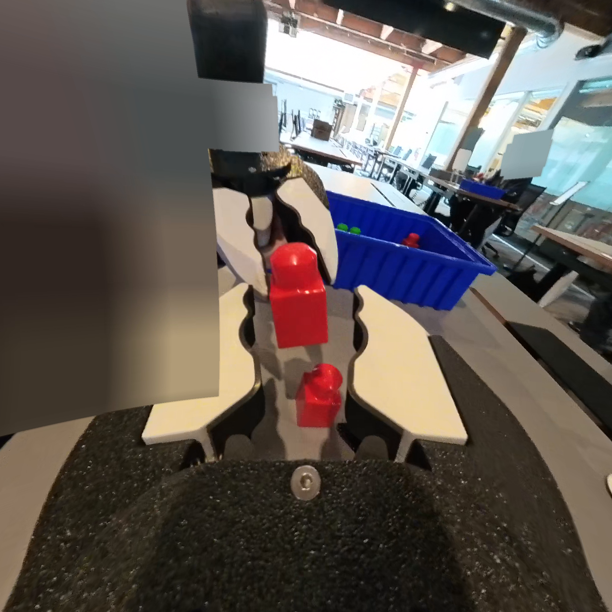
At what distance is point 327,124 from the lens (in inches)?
174.23

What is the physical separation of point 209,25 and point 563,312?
368.7 cm

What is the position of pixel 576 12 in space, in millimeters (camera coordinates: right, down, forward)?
(3682, -3990, 3495)

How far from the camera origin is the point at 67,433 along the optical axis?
187 mm

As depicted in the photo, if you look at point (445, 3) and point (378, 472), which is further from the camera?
point (445, 3)

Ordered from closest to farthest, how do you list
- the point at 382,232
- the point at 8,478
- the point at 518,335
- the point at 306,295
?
the point at 306,295 → the point at 8,478 → the point at 518,335 → the point at 382,232

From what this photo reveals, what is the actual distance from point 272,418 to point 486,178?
13.704 ft

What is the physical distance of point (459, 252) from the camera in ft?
1.59

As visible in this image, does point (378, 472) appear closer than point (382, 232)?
Yes

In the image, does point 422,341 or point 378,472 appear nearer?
point 378,472

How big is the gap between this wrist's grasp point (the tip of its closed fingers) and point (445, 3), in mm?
5935

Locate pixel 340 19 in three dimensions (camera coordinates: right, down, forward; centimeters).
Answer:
(66.7, -546.8, 490.8)

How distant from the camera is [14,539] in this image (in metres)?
0.14

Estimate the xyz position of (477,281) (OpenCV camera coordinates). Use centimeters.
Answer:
(42.2, -6.0, 63.2)

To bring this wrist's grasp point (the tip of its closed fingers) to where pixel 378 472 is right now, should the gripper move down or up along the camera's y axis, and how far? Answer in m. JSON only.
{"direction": "down", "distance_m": 0.042}

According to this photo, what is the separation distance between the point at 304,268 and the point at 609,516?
35.6 centimetres

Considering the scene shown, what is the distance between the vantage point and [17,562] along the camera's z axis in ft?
0.45

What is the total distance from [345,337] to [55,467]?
0.942 ft

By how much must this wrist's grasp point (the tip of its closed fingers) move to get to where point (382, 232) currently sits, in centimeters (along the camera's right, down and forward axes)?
(18.9, -17.0, 49.0)

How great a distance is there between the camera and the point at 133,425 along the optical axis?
6.2 cm

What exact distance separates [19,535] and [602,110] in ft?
20.68

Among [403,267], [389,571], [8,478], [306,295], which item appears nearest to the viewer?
[389,571]

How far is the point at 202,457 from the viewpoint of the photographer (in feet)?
0.21

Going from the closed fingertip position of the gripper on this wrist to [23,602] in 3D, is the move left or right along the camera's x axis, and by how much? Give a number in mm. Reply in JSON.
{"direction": "left", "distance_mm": 42}

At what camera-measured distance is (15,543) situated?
0.14 m

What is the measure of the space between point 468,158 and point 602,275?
2240 millimetres

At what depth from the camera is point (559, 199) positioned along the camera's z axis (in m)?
2.97
